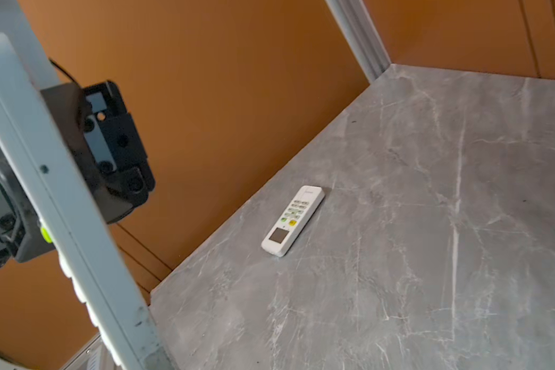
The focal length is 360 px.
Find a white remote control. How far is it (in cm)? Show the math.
Pixel: (288, 224)
Endpoints: (270, 252), (315, 186)
Apparent span = sqrt((315 - 270)**2 + (252 - 186)**2) = 80 px
Physical span ~ 13.3 cm
Depth = focal length * physical span / apparent span = 360 * 13.3 / 80 = 59.9 cm
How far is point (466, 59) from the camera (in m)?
0.573
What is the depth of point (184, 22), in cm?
64.9
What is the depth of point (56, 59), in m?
0.613
